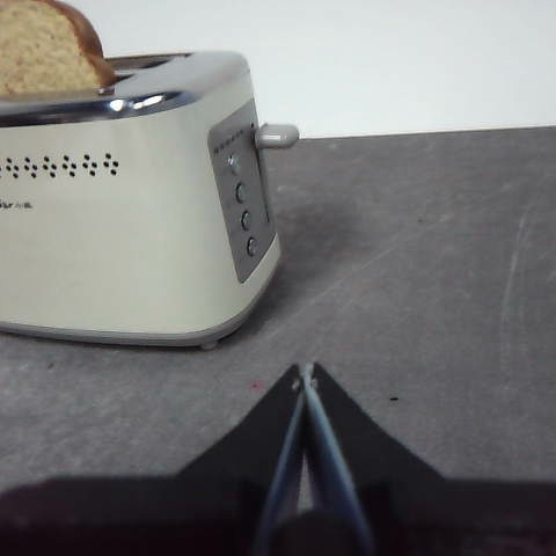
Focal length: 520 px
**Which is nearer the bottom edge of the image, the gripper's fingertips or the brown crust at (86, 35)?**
the gripper's fingertips

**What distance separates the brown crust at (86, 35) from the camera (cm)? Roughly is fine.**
approx. 32 centimetres

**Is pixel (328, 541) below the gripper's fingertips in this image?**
yes

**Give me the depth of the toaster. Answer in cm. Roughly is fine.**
approx. 32 centimetres

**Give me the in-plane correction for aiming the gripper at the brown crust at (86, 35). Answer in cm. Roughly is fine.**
left 14 centimetres and up 9 centimetres

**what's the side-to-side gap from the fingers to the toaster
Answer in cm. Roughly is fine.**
left 12 centimetres

